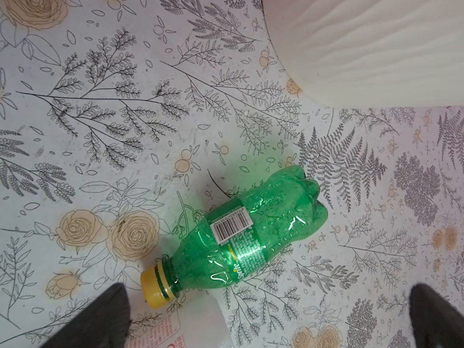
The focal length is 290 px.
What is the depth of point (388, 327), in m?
0.408
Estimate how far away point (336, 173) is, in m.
0.360
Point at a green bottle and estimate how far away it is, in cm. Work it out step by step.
Position in the image: (276, 214)
Edges: (212, 211), (252, 272)
Apparent span = √((252 - 212)² + (272 - 211)²) = 73 px
Physical span ≈ 5.7 cm
Distance = focal length · physical span / apparent span = 290 · 5.7 / 73 = 22.6 cm
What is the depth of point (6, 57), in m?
0.202
